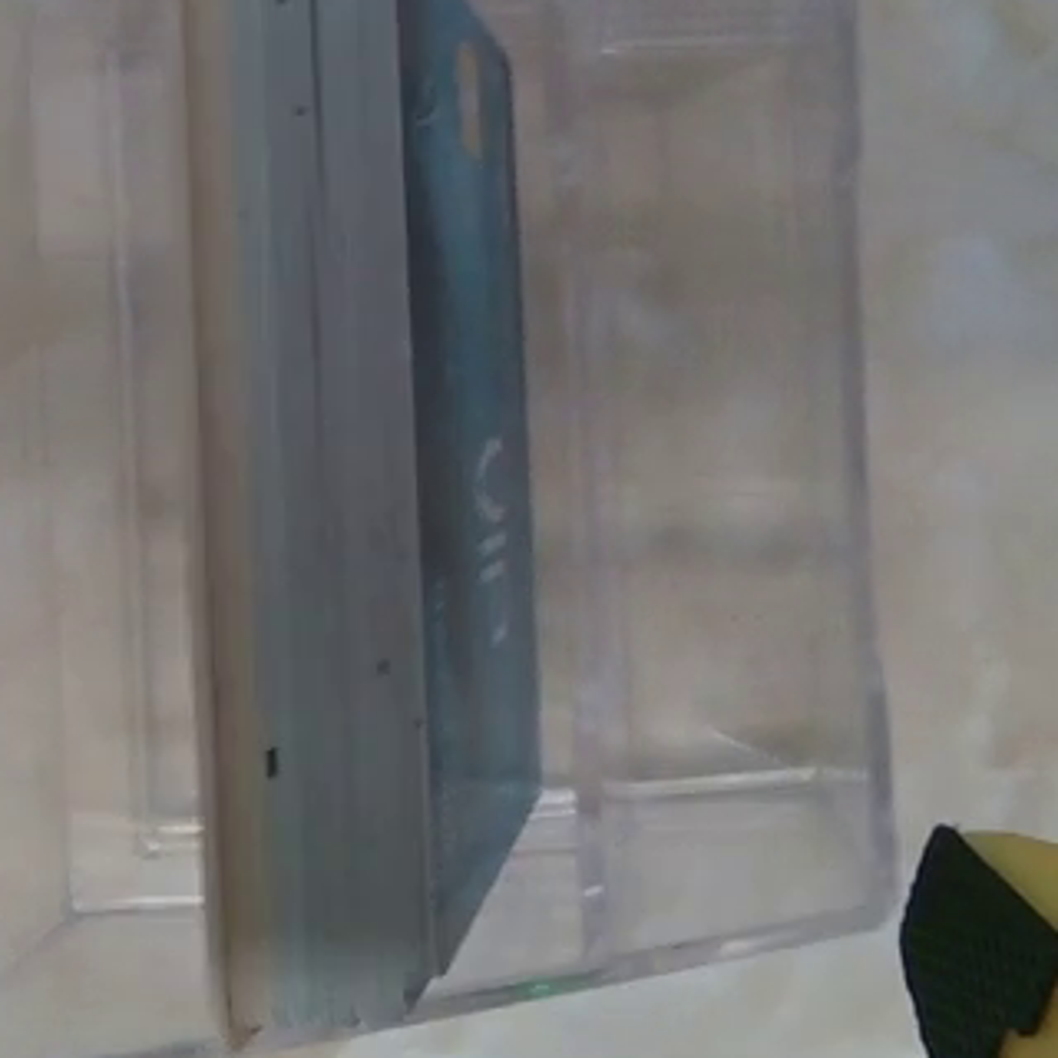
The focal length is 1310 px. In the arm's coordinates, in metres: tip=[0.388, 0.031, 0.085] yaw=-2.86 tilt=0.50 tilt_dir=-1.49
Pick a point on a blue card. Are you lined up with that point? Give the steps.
Blue card: pixel (467, 494)
Going straight down, the gripper lands at: (373, 863)
Error right in the picture: about 0.009 m
Error up in the picture: about 0.029 m
Picture right, in the arm's axes = (cos(yaw), sin(yaw)) = (cos(-2.86), sin(-2.86)) = (-0.961, -0.278)
Picture up, in the arm's axes = (-sin(yaw), cos(yaw)) = (0.278, -0.961)
Move = error right * picture right + error up * picture up = 0.009 * (-0.961, -0.278) + 0.029 * (0.278, -0.961) = (-0.001, -0.030) m
Target = tip + move = (0.388, 0.031) + (-0.001, -0.030) = (0.387, 0.001) m
Distance to move = sqrt((-0.001)^2 + (-0.030)^2) = 0.030 m
Lined up (within 0.02 m)? 0.030 >= 0.02, so no
